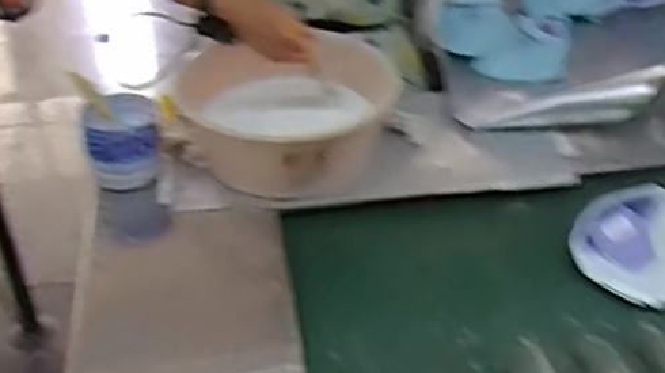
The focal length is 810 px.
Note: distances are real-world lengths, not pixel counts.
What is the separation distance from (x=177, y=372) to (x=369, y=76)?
554mm

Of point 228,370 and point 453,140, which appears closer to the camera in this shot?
point 228,370

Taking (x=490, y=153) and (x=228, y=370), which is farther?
(x=490, y=153)

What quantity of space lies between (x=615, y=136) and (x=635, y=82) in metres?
0.089

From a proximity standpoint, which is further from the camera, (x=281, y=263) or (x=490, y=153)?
(x=490, y=153)

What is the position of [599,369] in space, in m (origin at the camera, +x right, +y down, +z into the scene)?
(0.274, 0.188, 0.828)

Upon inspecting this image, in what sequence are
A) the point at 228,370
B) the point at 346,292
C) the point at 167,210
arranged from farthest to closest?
the point at 167,210, the point at 346,292, the point at 228,370

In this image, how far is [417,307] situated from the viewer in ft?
3.305

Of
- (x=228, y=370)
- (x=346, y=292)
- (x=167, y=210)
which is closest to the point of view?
(x=228, y=370)

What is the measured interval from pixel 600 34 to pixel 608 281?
650mm

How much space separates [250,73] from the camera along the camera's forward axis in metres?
1.184

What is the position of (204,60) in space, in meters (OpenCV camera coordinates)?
(-0.184, -0.182, 1.177)

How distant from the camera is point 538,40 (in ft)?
4.632

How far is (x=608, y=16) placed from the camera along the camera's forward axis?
61.61 inches

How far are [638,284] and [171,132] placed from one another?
0.676 m

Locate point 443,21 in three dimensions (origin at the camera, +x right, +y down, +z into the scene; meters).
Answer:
(0.200, -0.299, 1.445)

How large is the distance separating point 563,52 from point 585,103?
22.4 centimetres

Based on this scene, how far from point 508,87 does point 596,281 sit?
1.444 ft

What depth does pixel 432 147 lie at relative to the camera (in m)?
1.199

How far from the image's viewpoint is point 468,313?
99.7 cm

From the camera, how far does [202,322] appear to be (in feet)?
3.024

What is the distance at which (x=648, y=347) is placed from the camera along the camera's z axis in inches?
33.58

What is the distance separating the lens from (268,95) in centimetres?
120.4
